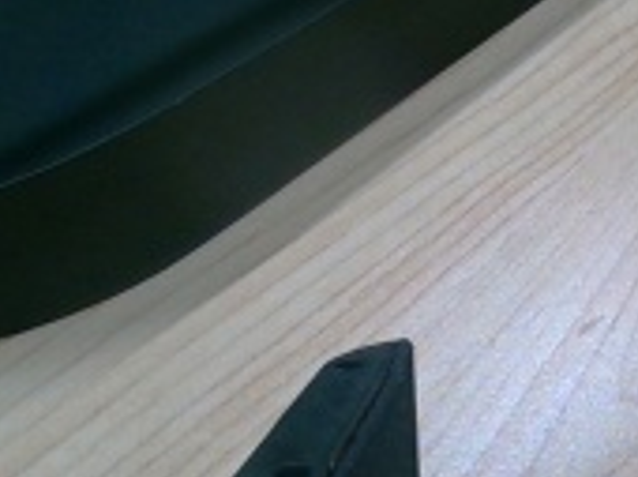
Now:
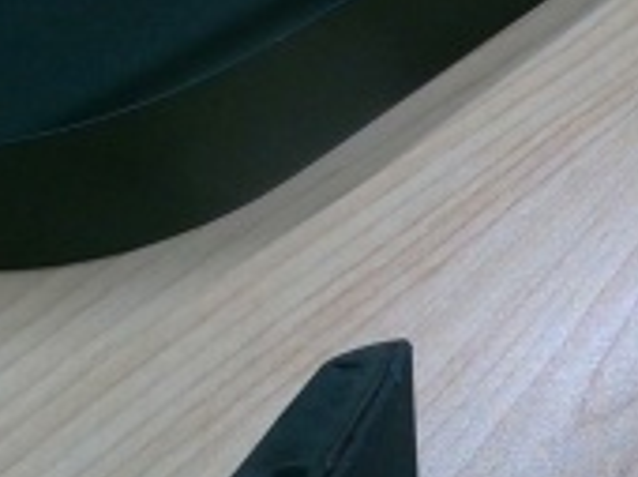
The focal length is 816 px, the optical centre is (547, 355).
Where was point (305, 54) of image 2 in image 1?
[211, 114]
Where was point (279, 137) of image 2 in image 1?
[185, 204]
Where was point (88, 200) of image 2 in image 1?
out of view
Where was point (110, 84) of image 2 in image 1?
[8, 140]
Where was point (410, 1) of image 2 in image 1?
[330, 52]
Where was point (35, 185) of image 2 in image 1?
out of view
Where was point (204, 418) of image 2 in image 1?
out of view
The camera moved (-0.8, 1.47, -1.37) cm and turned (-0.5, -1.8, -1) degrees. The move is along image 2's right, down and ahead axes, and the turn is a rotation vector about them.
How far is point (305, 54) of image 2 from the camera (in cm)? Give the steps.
Match in image 1: (211, 114)
Lens distortion: small
Without the rotation = (211, 114) rotated by (0.5, 1.8, 1) degrees = (244, 104)
Parallax in x = 244 − 305 = -61 px
Pixels from centre = 244 − 547 = -303 px
Depth = (focal length × move right − pixels from centre × move ahead) / parallax = (816 × (-0.8) − (-303) × (-1.37)) / (-61) = (-652.8 − 415.11) / (-61) = -1067.91 / (-61) = 17.5 cm
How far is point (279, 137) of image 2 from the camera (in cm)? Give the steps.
Match in image 1: (185, 204)
Lens distortion: small
Without the rotation = (185, 204) rotated by (0.5, 1.8, 1) degrees = (217, 193)
Parallax in x = 217 − 279 = -62 px
Pixels from centre = 217 − 547 = -330 px
Depth = (focal length × move right − pixels from centre × move ahead) / parallax = (816 × (-0.8) − (-330) × (-1.37)) / (-62) = (-652.8 − 452.1) / (-62) = -1104.9 / (-62) = 17.8 cm
